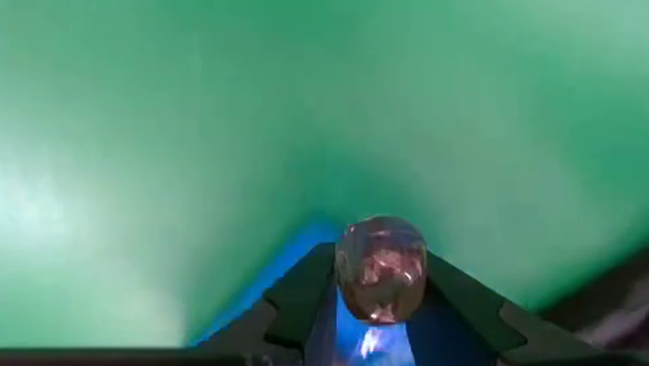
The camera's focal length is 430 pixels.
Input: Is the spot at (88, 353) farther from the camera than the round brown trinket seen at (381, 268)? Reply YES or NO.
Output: NO.
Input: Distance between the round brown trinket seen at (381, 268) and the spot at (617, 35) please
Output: 12.9 centimeters.
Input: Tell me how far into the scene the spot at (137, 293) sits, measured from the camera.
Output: 21.2 centimeters.
